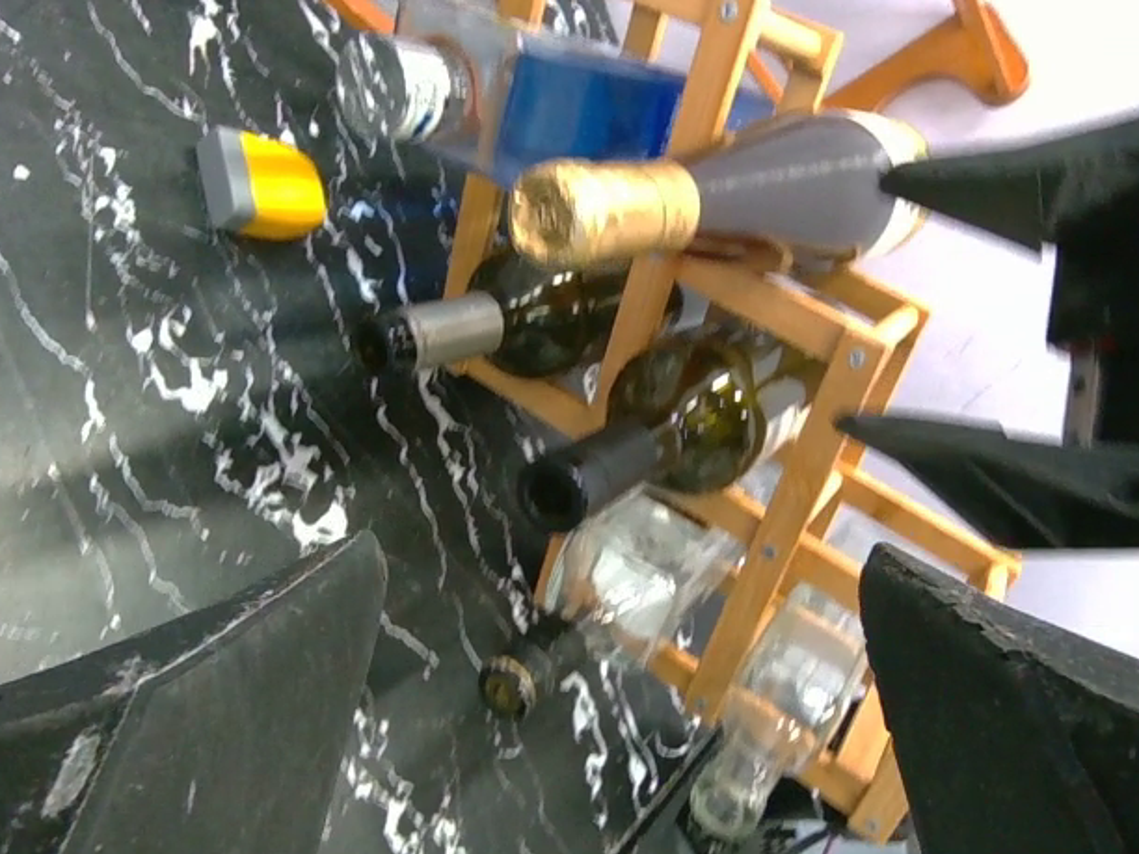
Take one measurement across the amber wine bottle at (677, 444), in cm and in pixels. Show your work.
True size ≈ 6.6 cm
Opposite edges: (620, 371), (713, 490)
Size in the image = √((713 − 620)² + (490 − 371)²) = 151 px
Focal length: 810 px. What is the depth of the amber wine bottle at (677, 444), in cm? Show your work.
Depth = focal length × true size / size in the image = 810 × 6.6 / 151 = 35.4 cm
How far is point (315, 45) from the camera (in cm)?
44.7
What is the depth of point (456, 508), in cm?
44.6
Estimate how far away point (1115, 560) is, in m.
0.720
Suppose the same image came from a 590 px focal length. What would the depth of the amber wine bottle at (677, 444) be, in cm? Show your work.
Depth = focal length × true size / size in the image = 590 × 6.6 / 151 = 25.8 cm
